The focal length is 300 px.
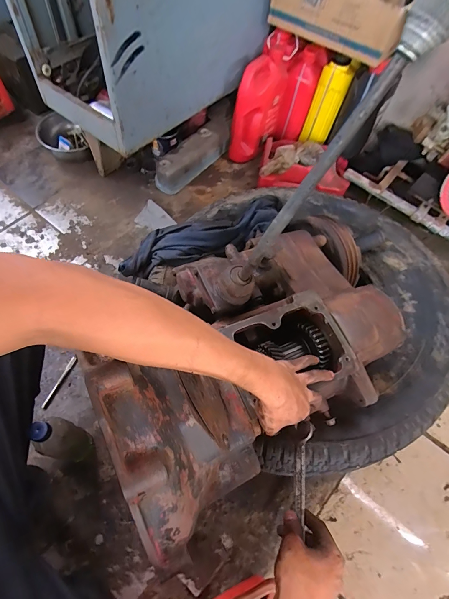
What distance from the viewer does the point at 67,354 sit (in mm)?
730

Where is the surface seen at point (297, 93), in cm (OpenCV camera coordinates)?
(22.2, -66.4, 114.9)

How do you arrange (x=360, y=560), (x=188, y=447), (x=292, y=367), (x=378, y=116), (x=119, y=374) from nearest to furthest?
(x=119, y=374), (x=188, y=447), (x=292, y=367), (x=360, y=560), (x=378, y=116)

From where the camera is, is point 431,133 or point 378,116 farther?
point 378,116

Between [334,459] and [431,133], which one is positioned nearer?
[334,459]

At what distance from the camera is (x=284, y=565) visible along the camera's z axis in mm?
299

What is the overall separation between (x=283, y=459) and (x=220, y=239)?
46.0 centimetres

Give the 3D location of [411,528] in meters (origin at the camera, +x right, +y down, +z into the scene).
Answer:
(0.382, 0.483, 0.631)

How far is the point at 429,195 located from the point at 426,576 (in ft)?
3.092

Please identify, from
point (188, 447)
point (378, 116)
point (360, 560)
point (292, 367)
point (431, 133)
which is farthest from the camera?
point (378, 116)

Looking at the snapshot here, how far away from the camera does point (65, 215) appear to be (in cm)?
99.0

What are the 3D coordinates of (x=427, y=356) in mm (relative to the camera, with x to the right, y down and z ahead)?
(380, 118, 630)

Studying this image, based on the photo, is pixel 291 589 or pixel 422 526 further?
pixel 422 526

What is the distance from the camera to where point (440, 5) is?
28.7cm

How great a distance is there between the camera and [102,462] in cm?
59.6

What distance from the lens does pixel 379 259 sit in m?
0.833

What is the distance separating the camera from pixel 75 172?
1.118 m

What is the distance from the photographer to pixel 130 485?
0.783ft

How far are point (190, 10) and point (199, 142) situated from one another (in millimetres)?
336

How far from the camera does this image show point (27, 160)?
1.128 meters

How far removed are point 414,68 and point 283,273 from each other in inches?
37.72

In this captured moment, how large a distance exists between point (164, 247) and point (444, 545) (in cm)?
85.6

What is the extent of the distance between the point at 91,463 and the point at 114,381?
1.501 ft
